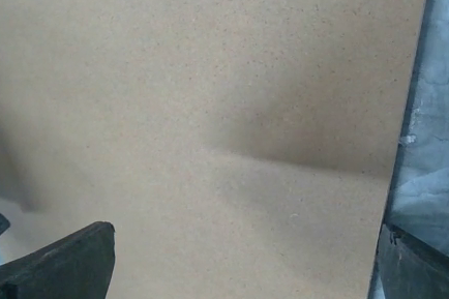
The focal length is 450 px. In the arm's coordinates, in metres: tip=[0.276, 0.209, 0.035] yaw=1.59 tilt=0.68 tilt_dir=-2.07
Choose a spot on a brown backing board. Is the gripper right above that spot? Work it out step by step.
Brown backing board: pixel (170, 69)
Spot straight below the gripper: (288, 195)
Offset right in the image: about -0.053 m
Offset up in the image: about 0.039 m
Image right, in the arm's axes = (cos(yaw), sin(yaw)) = (cos(1.59), sin(1.59)) = (-0.019, 1.000)
Image up, in the arm's axes = (-sin(yaw), cos(yaw)) = (-1.000, -0.019)
Move = offset right * image right + offset up * image up = -0.053 * (-0.019, 1.000) + 0.039 * (-1.000, -0.019) = (-0.038, -0.054) m
Goal = tip + move = (0.276, 0.209) + (-0.038, -0.054) = (0.238, 0.155) m
Length of the move = sqrt((-0.038)^2 + (-0.054)^2) = 0.066 m
Lined up (within 0.02 m)? 0.066 >= 0.02, so no
